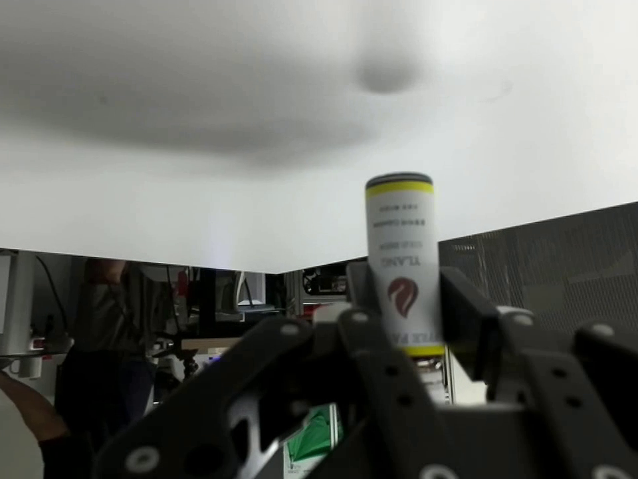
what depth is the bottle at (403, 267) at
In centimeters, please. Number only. 16
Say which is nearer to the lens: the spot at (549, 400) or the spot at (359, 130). spot at (549, 400)
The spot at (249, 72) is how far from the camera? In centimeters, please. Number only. 14
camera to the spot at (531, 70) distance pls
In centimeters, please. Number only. 15
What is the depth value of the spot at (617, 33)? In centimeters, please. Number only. 13
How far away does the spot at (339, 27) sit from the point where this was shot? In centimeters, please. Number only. 13
